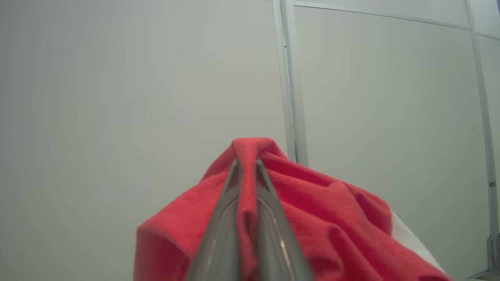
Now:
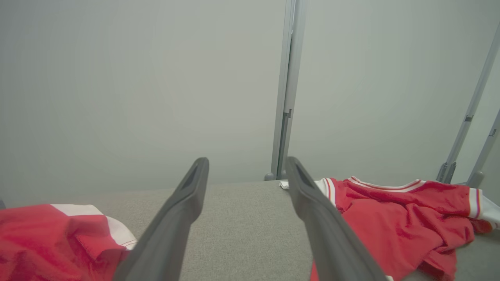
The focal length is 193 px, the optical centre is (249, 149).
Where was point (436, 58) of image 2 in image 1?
[440, 135]
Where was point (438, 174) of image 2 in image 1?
[488, 250]
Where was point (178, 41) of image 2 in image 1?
[184, 170]
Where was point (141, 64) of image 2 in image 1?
[143, 200]
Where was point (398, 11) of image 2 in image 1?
[390, 104]
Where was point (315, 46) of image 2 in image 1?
[321, 149]
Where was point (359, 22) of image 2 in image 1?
[357, 120]
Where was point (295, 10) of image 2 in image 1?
[295, 122]
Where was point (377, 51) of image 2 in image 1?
[382, 142]
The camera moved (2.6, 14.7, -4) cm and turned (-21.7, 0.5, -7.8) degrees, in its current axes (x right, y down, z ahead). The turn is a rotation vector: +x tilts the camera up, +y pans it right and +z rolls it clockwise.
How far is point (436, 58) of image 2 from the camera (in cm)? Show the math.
In image 1: (440, 135)
Lens distortion: too large to triangulate
Estimated depth ≈ 75.1 cm
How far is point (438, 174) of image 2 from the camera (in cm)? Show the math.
In image 1: (488, 250)
Lens distortion: too large to triangulate
Estimated depth ≈ 100.0 cm
